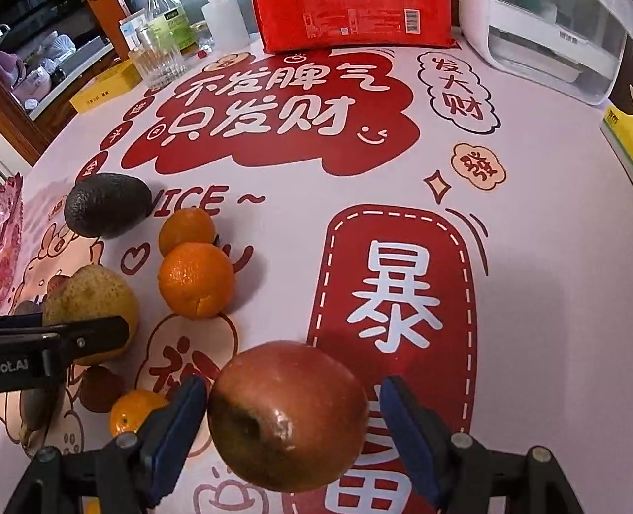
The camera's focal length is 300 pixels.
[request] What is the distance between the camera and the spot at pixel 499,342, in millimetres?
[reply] approximately 145 millimetres
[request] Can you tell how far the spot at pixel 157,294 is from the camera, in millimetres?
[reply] approximately 187 millimetres
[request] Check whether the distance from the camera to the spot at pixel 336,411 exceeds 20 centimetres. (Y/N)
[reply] N
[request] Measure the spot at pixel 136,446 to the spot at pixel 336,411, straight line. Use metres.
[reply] approximately 0.067 metres
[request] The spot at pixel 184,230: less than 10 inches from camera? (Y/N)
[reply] Y
